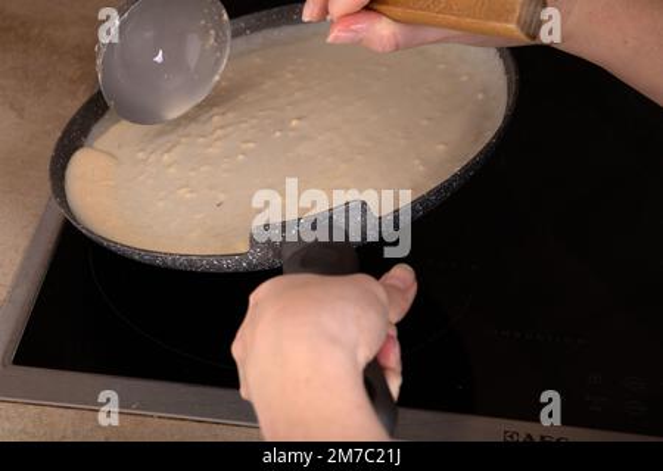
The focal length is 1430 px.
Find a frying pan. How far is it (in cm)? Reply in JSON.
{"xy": [271, 249], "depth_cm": 81.4}
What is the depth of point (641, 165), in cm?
95.1
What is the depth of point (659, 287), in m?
0.874
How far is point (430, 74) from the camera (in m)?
0.997
